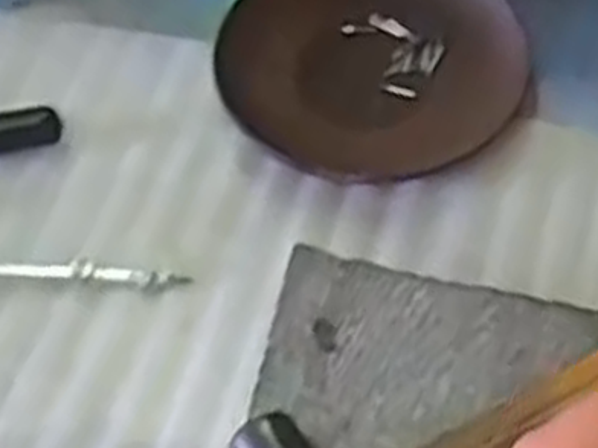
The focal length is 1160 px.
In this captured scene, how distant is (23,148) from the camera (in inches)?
17.07

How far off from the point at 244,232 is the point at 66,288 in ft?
0.209

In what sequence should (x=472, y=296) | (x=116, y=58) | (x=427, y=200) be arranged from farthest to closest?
(x=116, y=58) > (x=427, y=200) > (x=472, y=296)

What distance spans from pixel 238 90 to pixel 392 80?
2.32 inches

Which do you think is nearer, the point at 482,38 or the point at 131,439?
the point at 131,439

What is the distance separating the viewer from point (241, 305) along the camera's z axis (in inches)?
15.59

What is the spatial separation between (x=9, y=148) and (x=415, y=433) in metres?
0.203

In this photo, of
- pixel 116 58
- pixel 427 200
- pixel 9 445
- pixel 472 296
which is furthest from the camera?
pixel 116 58

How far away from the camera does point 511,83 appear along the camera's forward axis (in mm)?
436

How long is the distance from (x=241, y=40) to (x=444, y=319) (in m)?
0.170

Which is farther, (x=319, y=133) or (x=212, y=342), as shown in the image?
(x=319, y=133)

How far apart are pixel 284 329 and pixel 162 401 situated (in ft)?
0.230

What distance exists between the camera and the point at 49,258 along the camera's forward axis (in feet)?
1.358

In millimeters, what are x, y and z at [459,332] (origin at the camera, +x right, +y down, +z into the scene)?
(45, 30, 321)

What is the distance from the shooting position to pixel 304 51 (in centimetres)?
45.0

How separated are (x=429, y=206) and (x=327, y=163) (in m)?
0.041

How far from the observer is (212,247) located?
411mm

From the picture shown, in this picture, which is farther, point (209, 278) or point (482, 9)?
point (482, 9)

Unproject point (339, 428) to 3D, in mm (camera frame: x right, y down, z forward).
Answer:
(11, 55, 311)

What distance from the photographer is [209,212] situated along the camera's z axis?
16.52 inches

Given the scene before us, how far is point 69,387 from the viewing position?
15.17 inches

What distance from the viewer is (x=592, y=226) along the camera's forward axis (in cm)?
40.4

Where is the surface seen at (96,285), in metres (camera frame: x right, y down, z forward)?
(-0.069, 0.021, 0.405)
